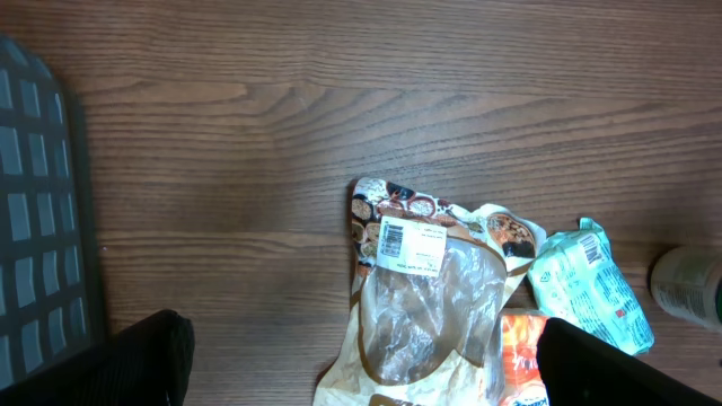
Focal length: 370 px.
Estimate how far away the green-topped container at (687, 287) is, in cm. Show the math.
Actual span ≈ 6.3 cm
Opposite edges: (684, 246), (684, 318)
Span in the image = 318 - 246 = 72 px
Depth = focal length * actual span / span in the image = 370 * 6.3 / 72 = 32.4 cm
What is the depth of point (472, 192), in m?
0.321
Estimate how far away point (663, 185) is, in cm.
33.8
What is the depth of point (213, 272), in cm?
30.4
